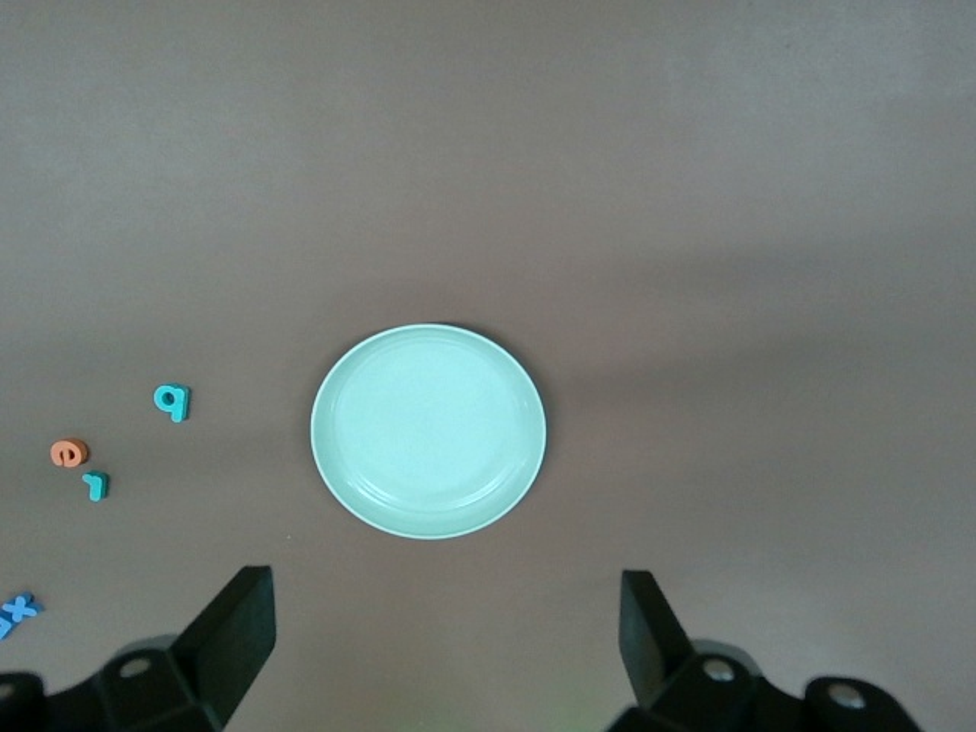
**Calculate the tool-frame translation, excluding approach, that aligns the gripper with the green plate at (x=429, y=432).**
To center the green plate at (x=429, y=432) on the tool axis, the gripper moves 4.1 cm to the left and 3.8 cm down.

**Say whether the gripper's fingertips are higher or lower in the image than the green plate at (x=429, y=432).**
In the image, the gripper's fingertips appear lower than the green plate at (x=429, y=432).

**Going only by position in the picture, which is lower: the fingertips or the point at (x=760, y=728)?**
In the picture, the point at (x=760, y=728) appears lower than the fingertips.

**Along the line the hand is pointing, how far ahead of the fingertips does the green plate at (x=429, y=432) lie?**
About 35.7 cm, forward only.

